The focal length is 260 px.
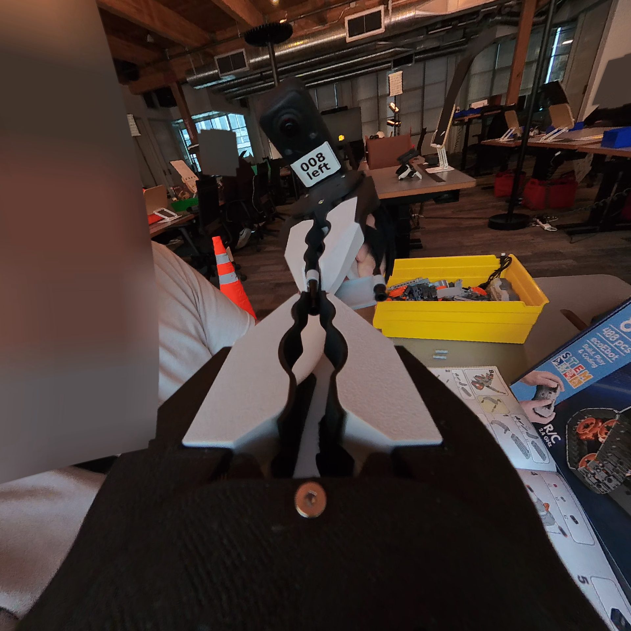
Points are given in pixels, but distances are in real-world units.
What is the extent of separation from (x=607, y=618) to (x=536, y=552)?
1.166ft

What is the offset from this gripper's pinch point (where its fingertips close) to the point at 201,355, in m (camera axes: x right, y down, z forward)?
(-0.153, 0.067, 0.207)

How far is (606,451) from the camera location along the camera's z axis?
0.269 meters

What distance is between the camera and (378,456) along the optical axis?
0.060 meters

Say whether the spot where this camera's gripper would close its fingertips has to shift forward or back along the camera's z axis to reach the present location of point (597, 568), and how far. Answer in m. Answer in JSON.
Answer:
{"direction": "forward", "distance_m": 0.098}

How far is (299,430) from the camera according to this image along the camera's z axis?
42.0cm

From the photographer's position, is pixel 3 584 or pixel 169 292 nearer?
pixel 3 584

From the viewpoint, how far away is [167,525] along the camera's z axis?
4.7cm

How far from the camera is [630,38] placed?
4544 millimetres

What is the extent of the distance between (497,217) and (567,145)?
0.780 metres

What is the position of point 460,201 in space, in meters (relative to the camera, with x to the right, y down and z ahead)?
(2.216, -1.740, 4.034)

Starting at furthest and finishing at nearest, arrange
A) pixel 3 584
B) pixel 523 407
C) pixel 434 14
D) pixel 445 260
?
pixel 434 14
pixel 445 260
pixel 523 407
pixel 3 584

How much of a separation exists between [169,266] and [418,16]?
7058 millimetres

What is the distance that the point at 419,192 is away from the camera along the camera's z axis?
1.525 m

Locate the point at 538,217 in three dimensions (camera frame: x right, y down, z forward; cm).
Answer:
(235.2, -103.1, 279.2)

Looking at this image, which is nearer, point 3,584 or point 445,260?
point 3,584

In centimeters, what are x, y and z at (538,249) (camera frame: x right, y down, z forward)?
(197.8, -58.2, 234.9)

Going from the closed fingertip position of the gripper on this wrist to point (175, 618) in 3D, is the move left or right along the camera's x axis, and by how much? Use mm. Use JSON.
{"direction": "left", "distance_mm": 18}

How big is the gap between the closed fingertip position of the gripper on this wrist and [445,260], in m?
0.604

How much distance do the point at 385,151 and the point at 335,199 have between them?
9.410ft

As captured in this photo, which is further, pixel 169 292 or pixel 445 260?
pixel 445 260

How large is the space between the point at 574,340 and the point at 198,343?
497 mm

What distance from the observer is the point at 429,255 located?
103.19 inches

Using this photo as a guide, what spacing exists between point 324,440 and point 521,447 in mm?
261

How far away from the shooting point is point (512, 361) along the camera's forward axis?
479 mm

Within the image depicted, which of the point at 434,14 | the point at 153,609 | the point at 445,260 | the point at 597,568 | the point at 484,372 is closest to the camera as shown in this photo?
the point at 153,609

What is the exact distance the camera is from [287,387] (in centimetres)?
7.8
